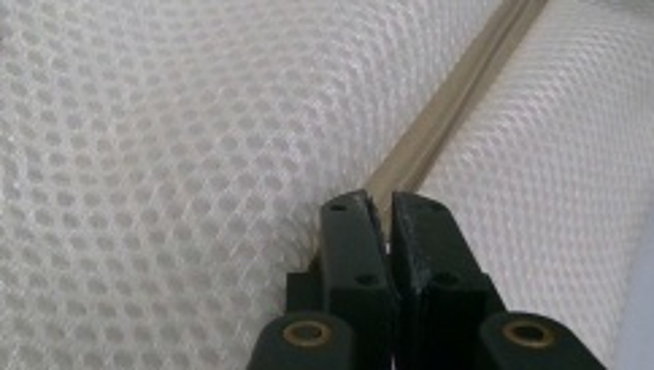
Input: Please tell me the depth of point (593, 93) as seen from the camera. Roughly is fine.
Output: Around 0.19 meters
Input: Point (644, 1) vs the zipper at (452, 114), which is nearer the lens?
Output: The zipper at (452, 114)
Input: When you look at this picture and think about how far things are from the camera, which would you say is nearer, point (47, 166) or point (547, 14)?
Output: Point (47, 166)
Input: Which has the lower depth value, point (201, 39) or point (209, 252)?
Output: Point (209, 252)
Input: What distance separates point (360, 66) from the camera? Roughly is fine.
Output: Around 0.15 meters
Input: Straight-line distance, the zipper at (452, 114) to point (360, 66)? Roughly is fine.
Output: Around 0.04 meters
